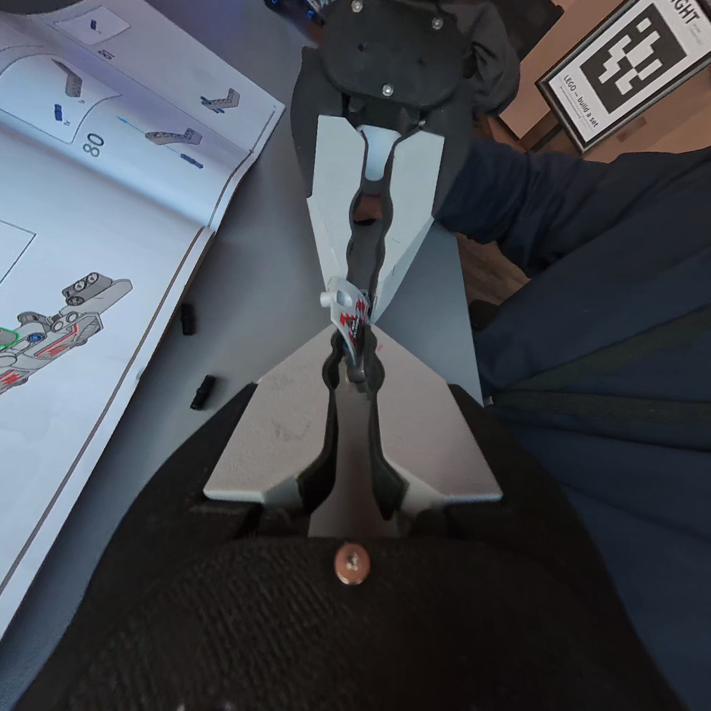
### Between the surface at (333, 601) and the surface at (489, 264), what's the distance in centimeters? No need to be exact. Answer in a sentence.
Going straight from the surface at (333, 601) to the surface at (489, 264) covers 259 cm.

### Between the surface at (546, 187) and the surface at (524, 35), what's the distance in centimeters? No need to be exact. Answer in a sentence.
Going straight from the surface at (546, 187) to the surface at (524, 35) covers 122 cm.

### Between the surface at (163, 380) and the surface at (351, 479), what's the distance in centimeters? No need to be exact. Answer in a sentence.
Going straight from the surface at (163, 380) to the surface at (351, 479) covers 10 cm.

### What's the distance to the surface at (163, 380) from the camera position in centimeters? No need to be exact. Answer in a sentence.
Seen from the camera, the surface at (163, 380) lies at a depth of 13 cm.

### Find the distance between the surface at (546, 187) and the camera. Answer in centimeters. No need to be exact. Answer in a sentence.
The range from the camera to the surface at (546, 187) is 33 cm.

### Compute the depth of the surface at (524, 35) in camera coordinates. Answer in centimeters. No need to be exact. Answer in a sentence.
Relative to the camera, the surface at (524, 35) sits at a depth of 104 cm.

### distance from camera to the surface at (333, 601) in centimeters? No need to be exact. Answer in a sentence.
The camera sees the surface at (333, 601) at a depth of 5 cm.

